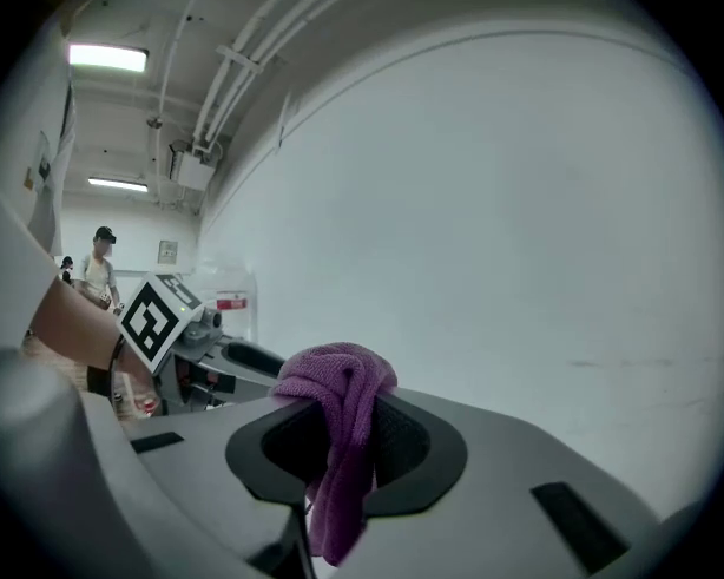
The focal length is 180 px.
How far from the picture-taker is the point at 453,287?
378 millimetres

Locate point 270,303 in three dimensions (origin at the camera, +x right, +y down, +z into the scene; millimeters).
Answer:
(-454, 70, 825)

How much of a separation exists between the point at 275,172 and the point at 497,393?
1.352 meters

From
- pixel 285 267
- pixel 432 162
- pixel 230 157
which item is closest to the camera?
pixel 432 162

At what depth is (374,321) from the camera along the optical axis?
1.613ft

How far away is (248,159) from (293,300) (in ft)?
5.075

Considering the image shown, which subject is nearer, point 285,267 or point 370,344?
point 370,344

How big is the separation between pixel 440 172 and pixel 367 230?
254 millimetres

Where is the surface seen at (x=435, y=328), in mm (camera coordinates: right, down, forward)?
(173, 91, 396)

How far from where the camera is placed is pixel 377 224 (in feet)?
1.616

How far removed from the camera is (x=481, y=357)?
1.084 ft

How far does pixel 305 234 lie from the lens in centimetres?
67.6

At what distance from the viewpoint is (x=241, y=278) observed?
2.923 feet

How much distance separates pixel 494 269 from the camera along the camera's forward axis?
0.327 metres

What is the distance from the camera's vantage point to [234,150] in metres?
1.720

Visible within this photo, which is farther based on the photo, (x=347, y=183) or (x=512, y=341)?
(x=347, y=183)

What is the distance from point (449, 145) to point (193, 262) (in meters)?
4.686

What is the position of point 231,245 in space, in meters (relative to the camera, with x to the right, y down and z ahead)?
(-1.095, -0.372, 1.277)

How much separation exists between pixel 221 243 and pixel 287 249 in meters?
1.405

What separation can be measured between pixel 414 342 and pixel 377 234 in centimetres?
30.9

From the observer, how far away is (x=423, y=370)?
40.1cm

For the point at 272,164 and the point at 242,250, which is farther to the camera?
the point at 242,250

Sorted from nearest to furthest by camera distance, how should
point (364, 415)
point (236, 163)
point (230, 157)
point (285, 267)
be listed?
1. point (364, 415)
2. point (285, 267)
3. point (236, 163)
4. point (230, 157)
